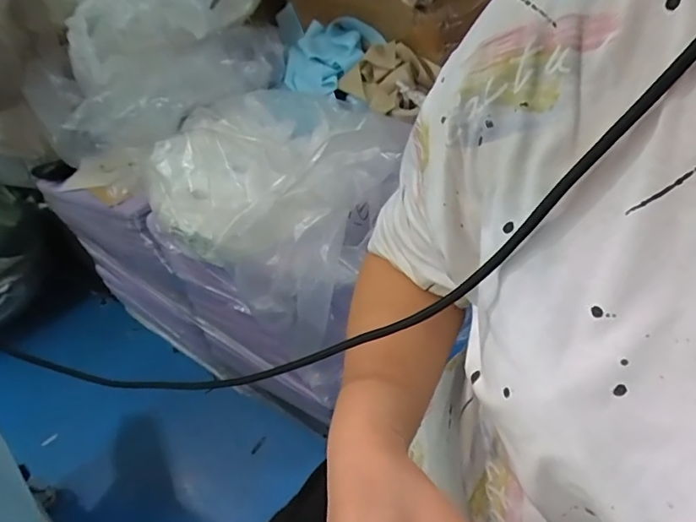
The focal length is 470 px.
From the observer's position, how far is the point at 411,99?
2.924 feet

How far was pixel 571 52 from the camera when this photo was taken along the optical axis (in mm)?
201

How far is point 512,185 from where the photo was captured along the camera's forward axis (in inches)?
9.00

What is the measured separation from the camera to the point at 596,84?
0.199m

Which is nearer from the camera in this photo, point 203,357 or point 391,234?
point 391,234

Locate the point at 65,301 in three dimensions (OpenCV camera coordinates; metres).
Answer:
(-0.765, 0.111, 1.283)

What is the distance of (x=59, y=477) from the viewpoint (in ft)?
3.315

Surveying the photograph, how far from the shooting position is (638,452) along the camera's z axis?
0.199 meters

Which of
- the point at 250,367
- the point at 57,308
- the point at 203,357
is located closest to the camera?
the point at 250,367

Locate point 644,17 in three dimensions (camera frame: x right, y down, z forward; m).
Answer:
(0.116, -0.096, 0.186)

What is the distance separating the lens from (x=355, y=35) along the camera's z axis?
3.057 feet

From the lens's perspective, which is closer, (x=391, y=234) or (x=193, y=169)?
(x=391, y=234)

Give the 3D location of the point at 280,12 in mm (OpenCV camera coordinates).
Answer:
(-151, -559, 1066)

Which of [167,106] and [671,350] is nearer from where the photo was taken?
[671,350]

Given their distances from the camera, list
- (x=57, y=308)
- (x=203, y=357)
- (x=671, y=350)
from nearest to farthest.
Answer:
(x=671, y=350)
(x=203, y=357)
(x=57, y=308)

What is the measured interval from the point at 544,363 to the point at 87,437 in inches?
45.09

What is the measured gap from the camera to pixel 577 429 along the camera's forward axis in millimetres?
206

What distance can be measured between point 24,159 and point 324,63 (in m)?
0.678

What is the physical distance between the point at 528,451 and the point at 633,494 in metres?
0.044

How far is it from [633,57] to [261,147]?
0.610m

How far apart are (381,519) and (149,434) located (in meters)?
1.007

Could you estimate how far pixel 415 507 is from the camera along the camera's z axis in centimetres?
23.1

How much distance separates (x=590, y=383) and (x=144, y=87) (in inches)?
35.12
